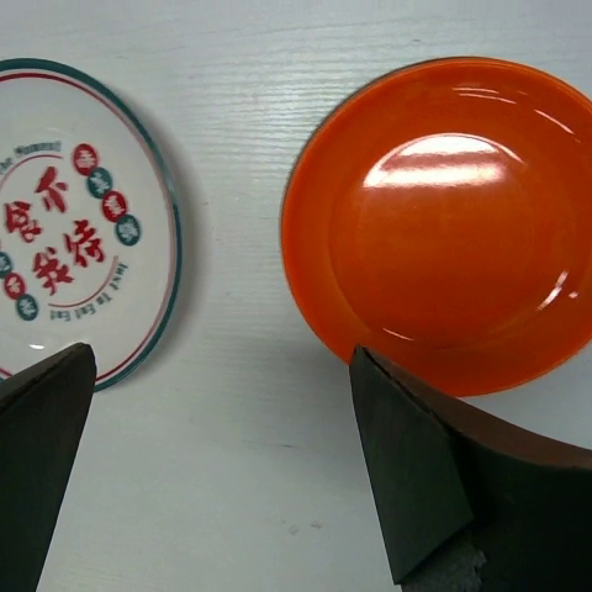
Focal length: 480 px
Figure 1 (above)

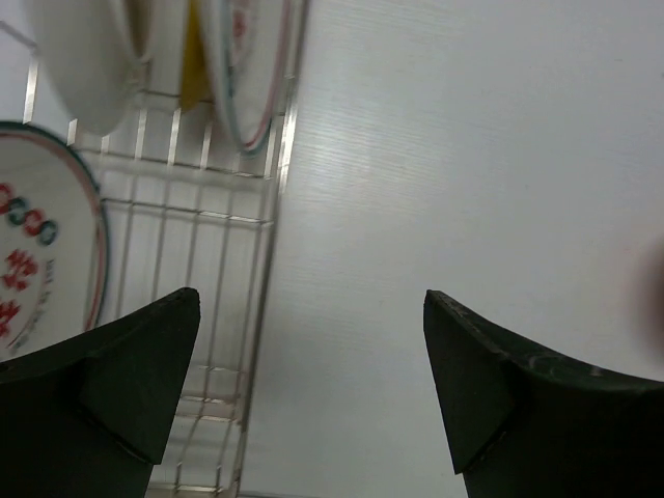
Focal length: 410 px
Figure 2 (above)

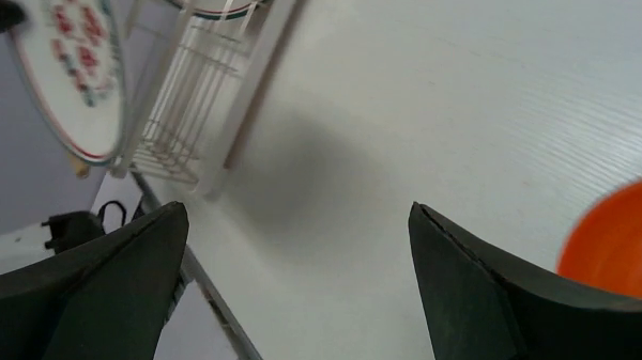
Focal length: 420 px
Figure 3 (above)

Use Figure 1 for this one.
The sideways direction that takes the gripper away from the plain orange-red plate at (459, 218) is left.
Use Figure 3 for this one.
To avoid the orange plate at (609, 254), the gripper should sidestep left.
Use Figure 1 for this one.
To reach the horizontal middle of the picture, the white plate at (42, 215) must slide right.
